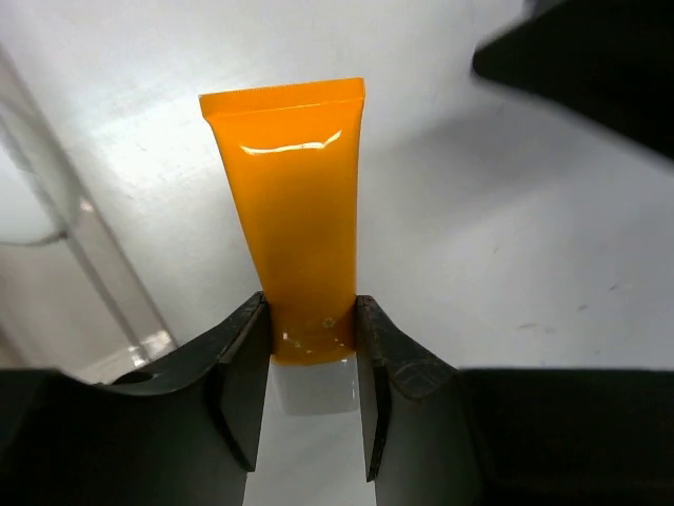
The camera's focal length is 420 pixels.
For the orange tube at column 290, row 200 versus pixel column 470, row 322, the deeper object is pixel column 470, row 322.
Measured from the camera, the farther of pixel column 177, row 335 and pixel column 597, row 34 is pixel column 177, row 335.
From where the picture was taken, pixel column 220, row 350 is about 91 mm away.
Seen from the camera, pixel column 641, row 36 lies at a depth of 111 mm.
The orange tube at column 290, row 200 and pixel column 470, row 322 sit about 228 mm from each other.
